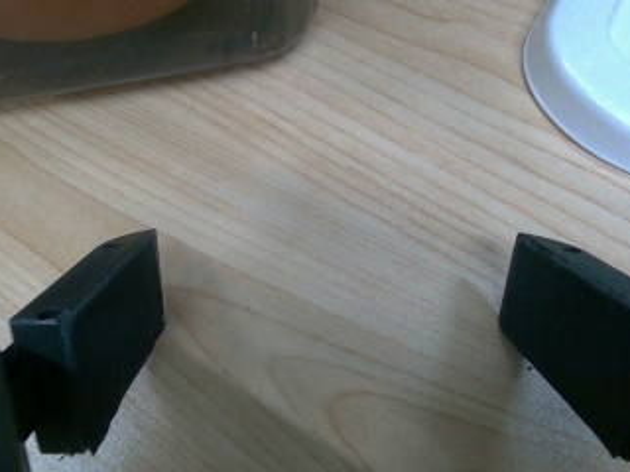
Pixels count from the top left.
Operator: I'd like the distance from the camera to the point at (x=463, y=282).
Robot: about 10.7 cm
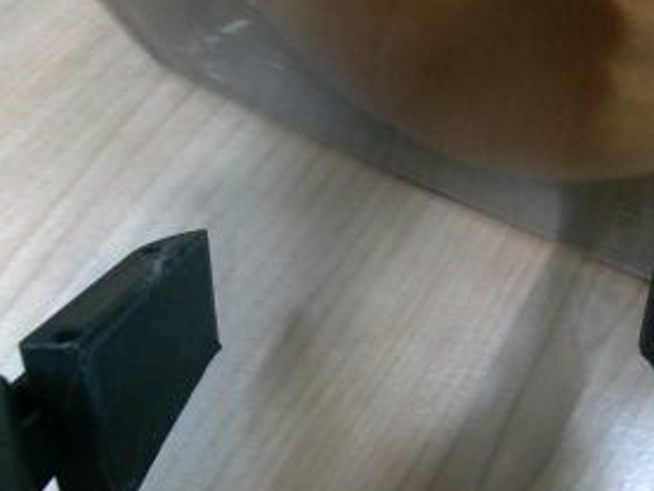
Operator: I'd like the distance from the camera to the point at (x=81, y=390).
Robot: about 6.5 cm
